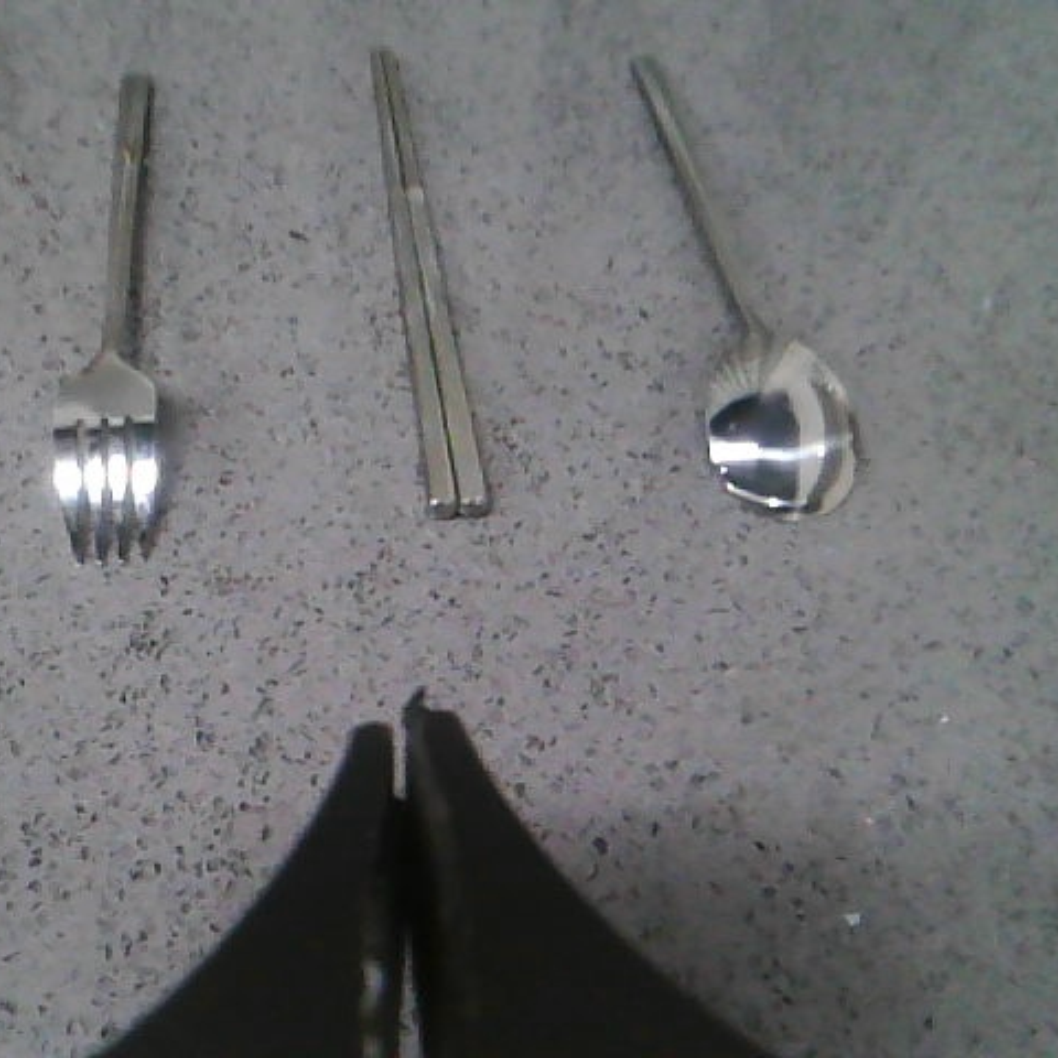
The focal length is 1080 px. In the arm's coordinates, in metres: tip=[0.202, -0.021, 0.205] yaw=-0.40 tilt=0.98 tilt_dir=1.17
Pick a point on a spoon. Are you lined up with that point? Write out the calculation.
Spoon: at (759, 331)
Where the gripper would land if it went straight down: (420, 998)
Error right in the picture ~ 0.093 m
Error up in the picture ~ 0.159 m
Picture right, in the arm's axes = (cos(yaw), sin(yaw)) = (cos(-0.40), sin(-0.40)) = (0.921, -0.389)
Picture up, in the arm's axes = (-sin(yaw), cos(yaw)) = (0.389, 0.921)
Move = error right * picture right + error up * picture up = 0.093 * (0.921, -0.389) + 0.159 * (0.389, 0.921) = (0.148, 0.110) m
Target = tip + move = (0.202, -0.021) + (0.148, 0.110) = (0.350, 0.089) m
Length of the move = sqrt(0.148**2 + 0.110**2) = 0.184 m
Lined up (within 0.02 m)? 0.184 >= 0.02, so no
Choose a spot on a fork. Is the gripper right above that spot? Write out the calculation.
Fork: at (115, 373)
Where the gripper would land if it went straight down: (420, 998)
Error right in the picture ~ -0.070 m
Error up in the picture ~ 0.137 m
Picture right, in the arm's axes = (cos(yaw), sin(yaw)) = (cos(-0.40), sin(-0.40)) = (0.921, -0.389)
Picture up, in the arm's axes = (-sin(yaw), cos(yaw)) = (0.389, 0.921)
Move = error right * picture right + error up * picture up = -0.070 * (0.921, -0.389) + 0.137 * (0.389, 0.921) = (-0.011, 0.153) m
Target = tip + move = (0.202, -0.021) + (-0.011, 0.153) = (0.191, 0.132) m
Length of the move = sqrt((-0.011)**2 + 0.153**2) = 0.153 m
Lined up (within 0.02 m)? 0.153 >= 0.02, so no
